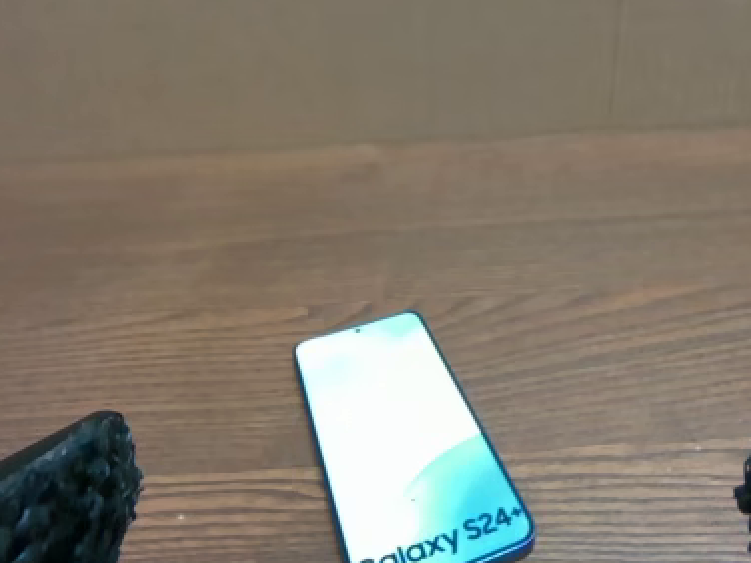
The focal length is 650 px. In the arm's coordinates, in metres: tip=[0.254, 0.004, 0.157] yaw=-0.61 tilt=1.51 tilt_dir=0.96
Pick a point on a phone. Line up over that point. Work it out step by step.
Phone: at (426, 500)
Going straight down, the gripper lands: below the image
Offset right in the image ~ -0.015 m
Offset up in the image ~ 0.111 m
Image right, in the arm's axes = (cos(yaw), sin(yaw)) = (cos(-0.61), sin(-0.61)) = (0.820, -0.573)
Image up, in the arm's axes = (-sin(yaw), cos(yaw)) = (0.573, 0.820)
Move = offset right * image right + offset up * image up = -0.015 * (0.820, -0.573) + 0.111 * (0.573, 0.820) = (0.051, 0.100) m
New position = tip + move = (0.254, 0.004) + (0.051, 0.100) = (0.305, 0.104) m
Distance to move = sqrt(0.051**2 + 0.100**2) = 0.112 m
Already lined up (within 0.02 m)? 0.112 >= 0.02, so no
